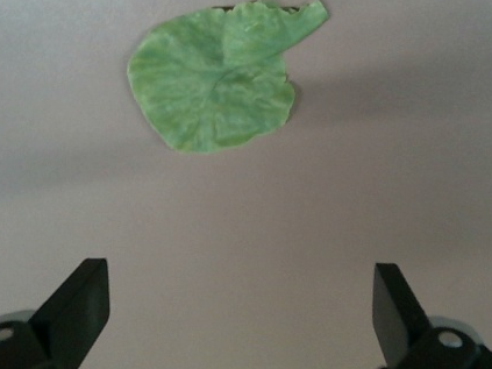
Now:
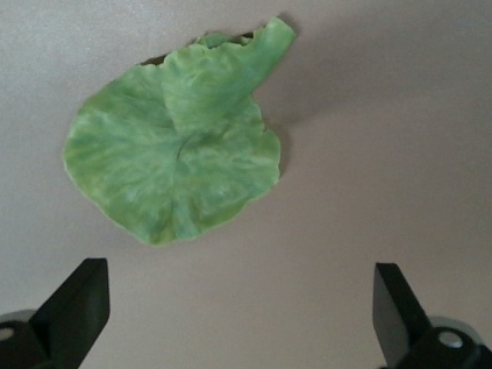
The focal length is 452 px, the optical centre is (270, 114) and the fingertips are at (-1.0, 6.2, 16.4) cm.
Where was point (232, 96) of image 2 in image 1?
[272, 47]
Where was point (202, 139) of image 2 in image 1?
[236, 77]
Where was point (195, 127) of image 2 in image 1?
[239, 64]
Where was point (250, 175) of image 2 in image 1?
[264, 114]
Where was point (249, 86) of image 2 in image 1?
[286, 44]
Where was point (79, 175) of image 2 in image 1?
[135, 80]
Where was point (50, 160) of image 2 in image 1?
[114, 63]
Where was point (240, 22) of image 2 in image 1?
out of view
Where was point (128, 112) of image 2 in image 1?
[189, 41]
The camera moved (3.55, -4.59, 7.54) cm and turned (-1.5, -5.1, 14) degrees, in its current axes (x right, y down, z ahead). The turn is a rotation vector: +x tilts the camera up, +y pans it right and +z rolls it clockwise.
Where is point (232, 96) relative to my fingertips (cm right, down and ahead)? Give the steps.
Match in image 1: (272, 47)
Lens distortion: small
Corrected for the turn = (272, 47) rotated by (1.5, 5.1, -14) degrees = (294, 31)
Parallax in y = 31 − 96 = -65 px
Pixels from centre = 31 − 114 = -83 px
Depth = (focal length × move down − pixels from centre × move ahead) / parallax = (452 × (-4.59) − (-83) × 7.54) / (-65) = (-2074.68 − (-625.82)) / (-65) = -1448.86 / (-65) = 22.3 cm
Right of the camera = (x − centre x) × depth / focal length = (232 − 270) × 22.3 / 452 = -1.9 cm
Down from the camera = (y − centre y) × depth / focal length = (96 − 114) × 22.3 / 452 = -0.9 cm
Offset = (right, down, depth) − fingertips = (-1.9, -0.9, 22.3) − (-1.0, 6.2, 16.4) = (-0.9, -7.1, 5.9) cm
Would closing now pinch that exact spot? no
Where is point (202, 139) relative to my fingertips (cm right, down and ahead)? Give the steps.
Match in image 1: (236, 77)
Lens distortion: small
Corrected for the turn = (236, 77) rotated by (1.5, 5.1, -14) degrees = (267, 70)
Parallax in y = 70 − 139 = -69 px
Pixels from centre = 70 − 114 = -44 px
Depth = (focal length × move down − pixels from centre × move ahead) / parallax = (452 × (-4.59) − (-44) × 7.54) / (-69) = (-2074.68 − (-331.76)) / (-69) = -1742.92 / (-69) = 25.3 cm
Right of the camera = (x − centre x) × depth / focal length = (202 − 270) × 25.3 / 452 = -3.8 cm
Down from the camera = (y − centre y) × depth / focal length = (139 − 114) × 25.3 / 452 = 1.4 cm
Offset = (right, down, depth) − fingertips = (-3.8, 1.4, 25.3) − (-1.0, 6.2, 16.4) = (-2.8, -4.8, 8.9) cm
Would closing now pinch that exact spot? no
